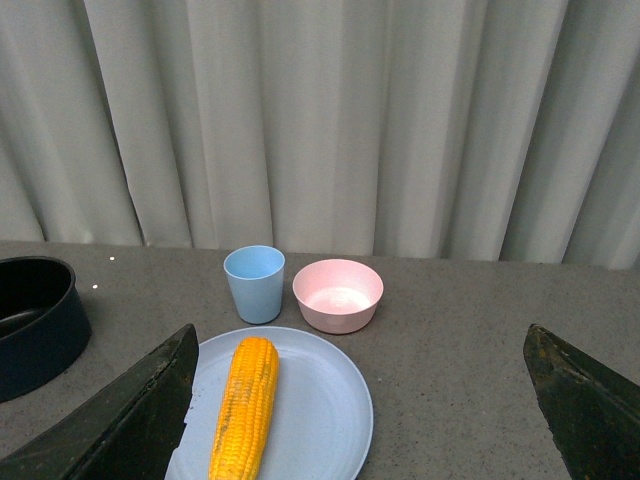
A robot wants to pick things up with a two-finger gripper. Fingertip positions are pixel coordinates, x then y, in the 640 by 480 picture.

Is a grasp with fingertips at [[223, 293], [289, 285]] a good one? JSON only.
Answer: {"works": true}

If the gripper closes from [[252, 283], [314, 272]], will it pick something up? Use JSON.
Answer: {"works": false, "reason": "slips"}

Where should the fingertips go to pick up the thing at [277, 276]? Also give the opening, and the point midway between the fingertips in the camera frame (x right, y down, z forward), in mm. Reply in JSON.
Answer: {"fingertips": [[222, 296], [291, 284]], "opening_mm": 89, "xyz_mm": [-81, 58, 511]}

